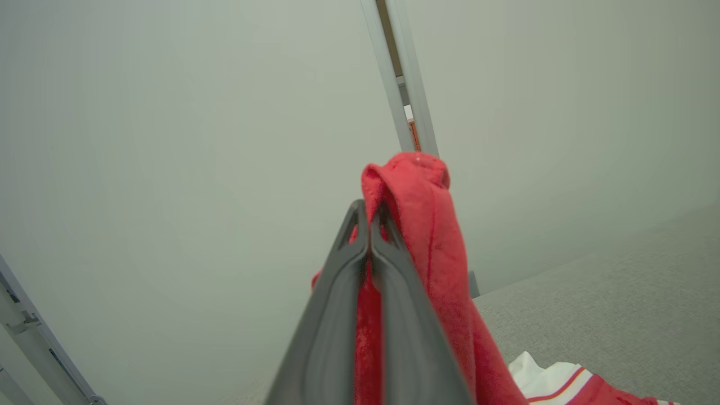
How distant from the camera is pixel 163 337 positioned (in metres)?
0.672

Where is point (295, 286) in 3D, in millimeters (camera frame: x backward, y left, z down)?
(-686, 164, 242)

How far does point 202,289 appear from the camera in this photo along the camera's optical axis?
66.0 centimetres

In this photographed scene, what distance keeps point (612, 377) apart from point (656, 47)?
823 mm

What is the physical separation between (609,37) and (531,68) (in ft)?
0.706

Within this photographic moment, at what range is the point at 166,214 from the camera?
61.6 centimetres

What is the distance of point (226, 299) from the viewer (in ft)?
2.204

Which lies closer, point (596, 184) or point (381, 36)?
point (381, 36)

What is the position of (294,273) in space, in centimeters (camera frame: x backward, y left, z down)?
(-67.9, 16.4, 20.7)

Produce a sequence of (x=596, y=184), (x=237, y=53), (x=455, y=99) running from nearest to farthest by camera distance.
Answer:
1. (x=237, y=53)
2. (x=455, y=99)
3. (x=596, y=184)

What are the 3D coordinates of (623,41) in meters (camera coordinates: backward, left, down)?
(-0.634, -0.638, -0.360)

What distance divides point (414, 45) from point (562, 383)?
24.40 inches

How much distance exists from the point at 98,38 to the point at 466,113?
800mm

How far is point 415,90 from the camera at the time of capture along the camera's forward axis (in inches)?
24.26

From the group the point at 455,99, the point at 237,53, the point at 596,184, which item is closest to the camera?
the point at 237,53

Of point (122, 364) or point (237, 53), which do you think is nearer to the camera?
point (237, 53)

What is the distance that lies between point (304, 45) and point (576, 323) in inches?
26.30

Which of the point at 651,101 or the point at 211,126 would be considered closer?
the point at 211,126

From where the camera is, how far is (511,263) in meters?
0.730

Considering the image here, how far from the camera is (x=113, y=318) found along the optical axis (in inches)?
25.52

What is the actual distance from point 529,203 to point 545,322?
1.345 feet

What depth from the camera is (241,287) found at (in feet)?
2.198

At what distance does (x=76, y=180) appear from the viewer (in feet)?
1.901
